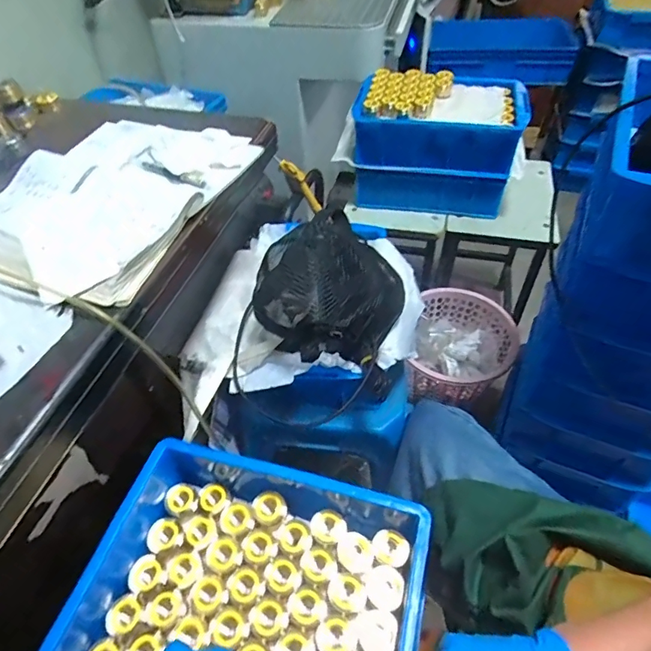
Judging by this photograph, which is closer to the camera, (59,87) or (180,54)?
(180,54)

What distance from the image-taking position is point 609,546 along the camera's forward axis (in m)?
0.440

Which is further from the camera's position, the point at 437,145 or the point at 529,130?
the point at 529,130

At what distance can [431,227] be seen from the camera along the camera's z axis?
3.345 ft

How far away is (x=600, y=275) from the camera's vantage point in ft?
1.742

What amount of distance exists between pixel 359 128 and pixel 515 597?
869mm

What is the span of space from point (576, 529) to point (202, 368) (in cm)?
47.6

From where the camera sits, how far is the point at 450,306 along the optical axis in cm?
116.6

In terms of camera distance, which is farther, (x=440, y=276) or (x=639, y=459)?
(x=440, y=276)

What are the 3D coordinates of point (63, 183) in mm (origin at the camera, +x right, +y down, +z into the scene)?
(-333, -181, 573)

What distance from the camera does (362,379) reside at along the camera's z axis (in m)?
0.635

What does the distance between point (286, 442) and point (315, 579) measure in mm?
273

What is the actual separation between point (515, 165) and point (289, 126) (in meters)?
0.657

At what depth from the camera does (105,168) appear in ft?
1.932

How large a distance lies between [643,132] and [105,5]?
4.252 feet

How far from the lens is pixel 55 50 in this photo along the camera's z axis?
4.624 ft

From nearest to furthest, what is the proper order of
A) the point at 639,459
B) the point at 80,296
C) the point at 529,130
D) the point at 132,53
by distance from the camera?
the point at 80,296
the point at 639,459
the point at 132,53
the point at 529,130

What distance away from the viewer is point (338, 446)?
2.419 feet

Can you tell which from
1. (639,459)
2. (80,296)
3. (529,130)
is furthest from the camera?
(529,130)

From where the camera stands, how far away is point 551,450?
0.806 m

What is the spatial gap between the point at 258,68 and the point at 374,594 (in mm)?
1182

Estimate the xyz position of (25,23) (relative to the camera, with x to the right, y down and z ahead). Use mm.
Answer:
(-908, -913, 1362)

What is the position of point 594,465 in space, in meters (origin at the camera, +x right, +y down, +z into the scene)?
(0.453, 0.235, 0.756)
